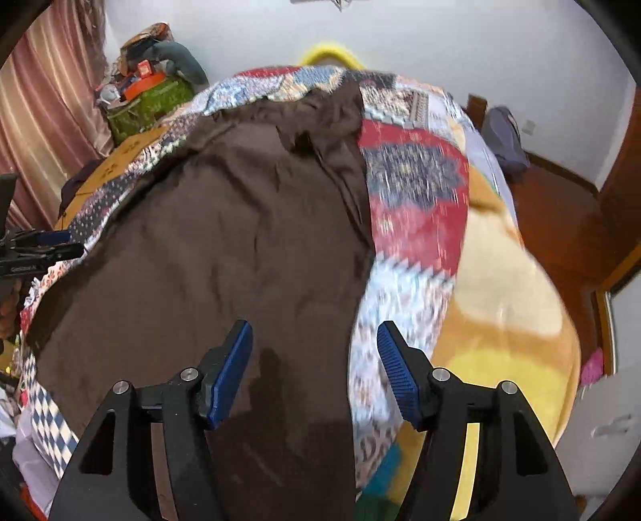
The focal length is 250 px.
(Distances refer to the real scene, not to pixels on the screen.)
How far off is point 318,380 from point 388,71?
1.485 meters

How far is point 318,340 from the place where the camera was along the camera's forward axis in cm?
15.1

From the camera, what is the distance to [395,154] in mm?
233

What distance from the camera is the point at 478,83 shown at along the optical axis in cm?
85.0

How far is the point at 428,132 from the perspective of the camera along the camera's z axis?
0.252 meters

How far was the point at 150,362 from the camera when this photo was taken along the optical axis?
5.05 inches

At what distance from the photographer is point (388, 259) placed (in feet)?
0.602

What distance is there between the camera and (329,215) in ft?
0.656

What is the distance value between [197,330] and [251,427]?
2.77 inches

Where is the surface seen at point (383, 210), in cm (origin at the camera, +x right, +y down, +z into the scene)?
(5.9, -4.6, 19.8)

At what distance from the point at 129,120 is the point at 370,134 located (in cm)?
173.1

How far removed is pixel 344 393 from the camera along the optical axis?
137 millimetres

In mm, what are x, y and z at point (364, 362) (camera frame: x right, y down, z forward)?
(33, 61, 148)

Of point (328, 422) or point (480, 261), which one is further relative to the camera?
point (480, 261)

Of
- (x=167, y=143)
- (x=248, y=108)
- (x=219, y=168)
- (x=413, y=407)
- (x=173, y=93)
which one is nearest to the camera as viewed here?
(x=413, y=407)

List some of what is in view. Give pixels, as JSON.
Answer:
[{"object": "pink curtain", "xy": [44, 100]}]

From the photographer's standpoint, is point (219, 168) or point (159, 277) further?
point (219, 168)

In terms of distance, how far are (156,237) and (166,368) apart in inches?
5.17
